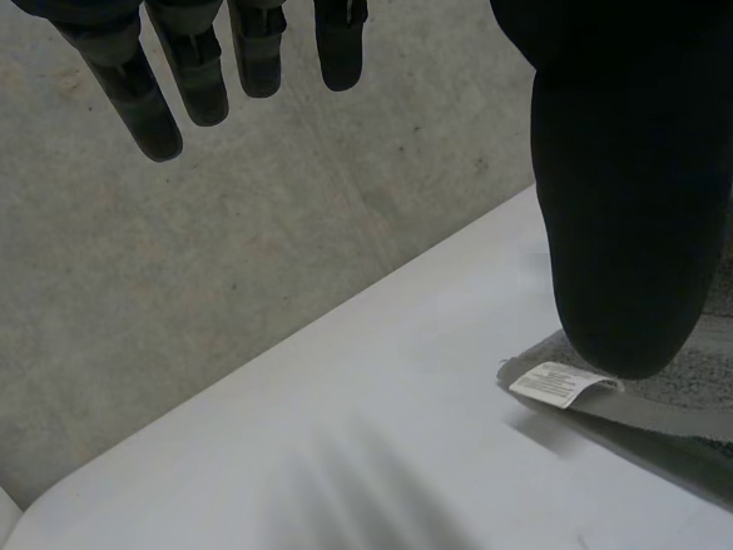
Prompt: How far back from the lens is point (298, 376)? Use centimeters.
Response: 56.7cm

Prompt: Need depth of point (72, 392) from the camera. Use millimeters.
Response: 602mm

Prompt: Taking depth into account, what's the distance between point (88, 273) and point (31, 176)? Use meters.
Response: 0.129m

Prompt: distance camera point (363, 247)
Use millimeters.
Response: 718mm

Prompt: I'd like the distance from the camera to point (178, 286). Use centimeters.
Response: 63.4cm

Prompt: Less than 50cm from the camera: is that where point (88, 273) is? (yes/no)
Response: no

